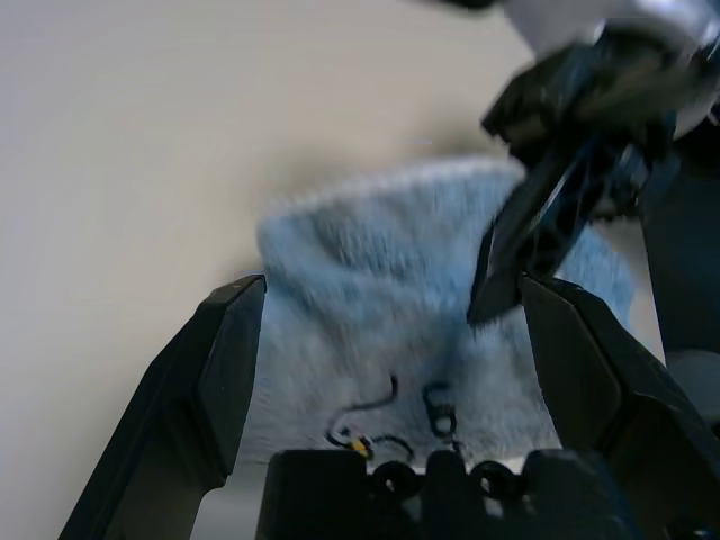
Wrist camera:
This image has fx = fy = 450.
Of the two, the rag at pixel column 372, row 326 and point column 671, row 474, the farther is the rag at pixel column 372, row 326.
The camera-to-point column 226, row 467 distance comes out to 8.5 cm.
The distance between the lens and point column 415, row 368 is 15.2 cm.
